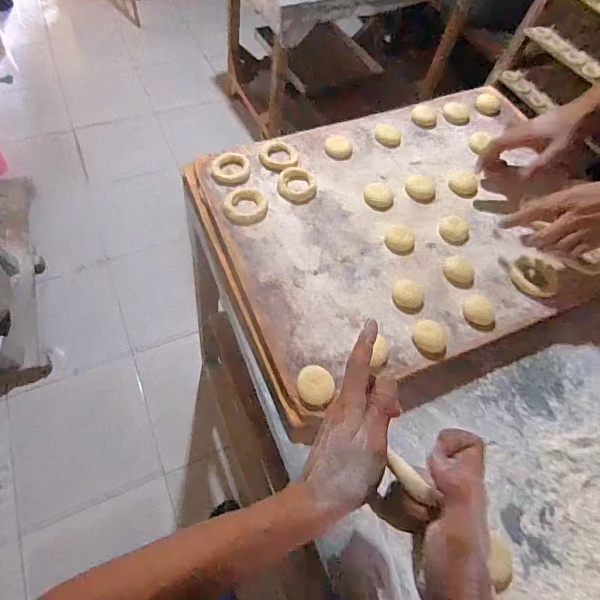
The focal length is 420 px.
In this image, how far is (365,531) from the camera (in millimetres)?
462

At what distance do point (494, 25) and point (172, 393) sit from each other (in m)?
1.957

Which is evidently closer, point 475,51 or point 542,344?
point 542,344

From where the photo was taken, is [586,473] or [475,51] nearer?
[586,473]

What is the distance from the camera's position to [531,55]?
1.696 m

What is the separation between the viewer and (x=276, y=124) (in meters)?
1.715

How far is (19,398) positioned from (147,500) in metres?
0.497

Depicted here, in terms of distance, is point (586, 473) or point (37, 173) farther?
point (37, 173)

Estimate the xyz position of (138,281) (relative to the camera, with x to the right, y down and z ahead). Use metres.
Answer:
(-0.635, -0.081, 1.609)

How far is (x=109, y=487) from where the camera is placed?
1.318 m

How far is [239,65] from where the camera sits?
1.942 m

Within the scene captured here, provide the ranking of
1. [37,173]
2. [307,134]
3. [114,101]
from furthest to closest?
[114,101]
[37,173]
[307,134]

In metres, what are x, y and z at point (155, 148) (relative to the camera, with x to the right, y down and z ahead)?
(-0.693, -0.733, 1.909)

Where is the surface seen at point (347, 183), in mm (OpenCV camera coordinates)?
(72, -184, 648)

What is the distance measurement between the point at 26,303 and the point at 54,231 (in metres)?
0.349

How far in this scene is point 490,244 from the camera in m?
0.626

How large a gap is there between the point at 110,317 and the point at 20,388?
347 mm

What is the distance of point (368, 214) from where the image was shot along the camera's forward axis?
0.630 meters

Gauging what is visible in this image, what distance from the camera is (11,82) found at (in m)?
1.823

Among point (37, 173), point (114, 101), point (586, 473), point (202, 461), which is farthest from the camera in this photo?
point (114, 101)

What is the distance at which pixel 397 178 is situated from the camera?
0.656 m

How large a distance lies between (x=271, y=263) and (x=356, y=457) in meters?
0.292

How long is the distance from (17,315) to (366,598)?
1.344 meters
